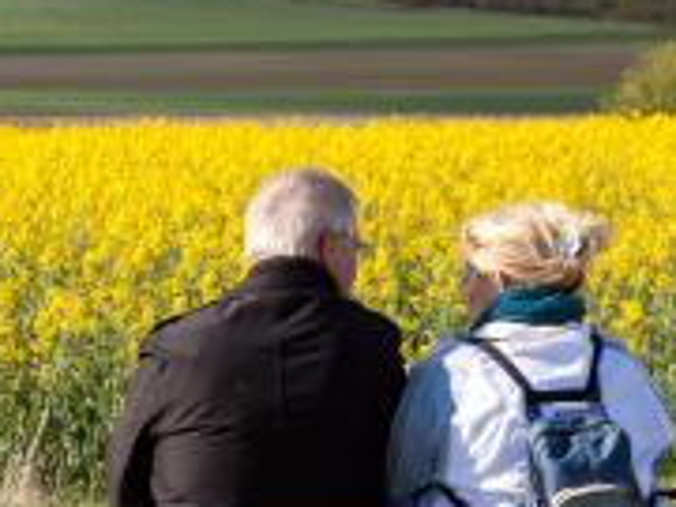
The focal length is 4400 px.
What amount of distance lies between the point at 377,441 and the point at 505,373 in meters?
0.45

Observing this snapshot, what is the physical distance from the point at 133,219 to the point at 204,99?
4621cm

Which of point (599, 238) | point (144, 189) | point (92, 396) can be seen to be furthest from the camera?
point (144, 189)

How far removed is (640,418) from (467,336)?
30cm

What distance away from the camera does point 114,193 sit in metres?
17.4

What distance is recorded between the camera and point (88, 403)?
13.2 m

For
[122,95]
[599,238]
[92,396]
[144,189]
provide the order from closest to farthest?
[599,238] → [92,396] → [144,189] → [122,95]

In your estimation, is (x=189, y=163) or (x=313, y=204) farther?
(x=189, y=163)

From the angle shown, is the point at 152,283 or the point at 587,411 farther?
the point at 152,283

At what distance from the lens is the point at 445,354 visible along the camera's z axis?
7.05 meters

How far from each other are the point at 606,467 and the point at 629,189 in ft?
39.0

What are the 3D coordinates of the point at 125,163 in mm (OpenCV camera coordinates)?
(-1016, -433, 21106)

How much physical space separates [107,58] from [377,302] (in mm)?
57007

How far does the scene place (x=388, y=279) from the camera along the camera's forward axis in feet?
47.2

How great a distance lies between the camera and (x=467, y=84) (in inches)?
2520

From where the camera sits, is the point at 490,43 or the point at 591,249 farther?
the point at 490,43

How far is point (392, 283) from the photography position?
47.1 feet

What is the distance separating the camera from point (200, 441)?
23.6 feet

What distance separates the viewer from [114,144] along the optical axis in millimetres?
23459

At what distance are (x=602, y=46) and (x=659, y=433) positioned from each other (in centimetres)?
6355

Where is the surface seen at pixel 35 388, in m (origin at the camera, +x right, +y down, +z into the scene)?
(-0.91, 0.41, 13.24)

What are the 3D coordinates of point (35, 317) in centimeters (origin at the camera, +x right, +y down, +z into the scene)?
(-92, 19, 1334)

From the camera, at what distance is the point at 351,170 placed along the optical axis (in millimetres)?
20213
